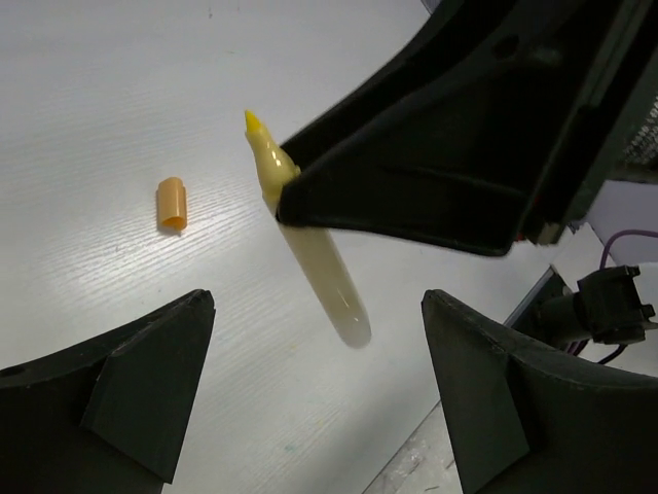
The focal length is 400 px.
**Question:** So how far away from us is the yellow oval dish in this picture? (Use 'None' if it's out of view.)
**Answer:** None

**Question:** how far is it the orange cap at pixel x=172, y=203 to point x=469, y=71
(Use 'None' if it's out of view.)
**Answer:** Straight-line distance, the orange cap at pixel x=172, y=203 to point x=469, y=71: 285 mm.

